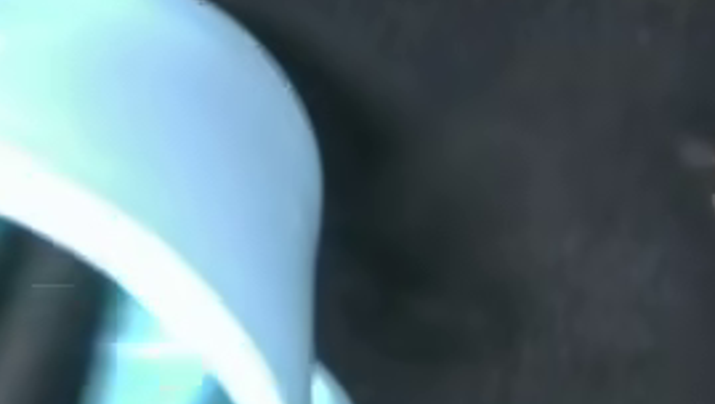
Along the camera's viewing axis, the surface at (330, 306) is 18 centimetres out.
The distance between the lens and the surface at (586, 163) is 17 centimetres.
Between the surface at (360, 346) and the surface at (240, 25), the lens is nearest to the surface at (240, 25).
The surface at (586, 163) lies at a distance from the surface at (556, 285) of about 3 centimetres.
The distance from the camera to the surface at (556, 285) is 18 centimetres.
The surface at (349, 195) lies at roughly 17 centimetres from the camera.
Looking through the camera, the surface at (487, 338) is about 19 centimetres away.
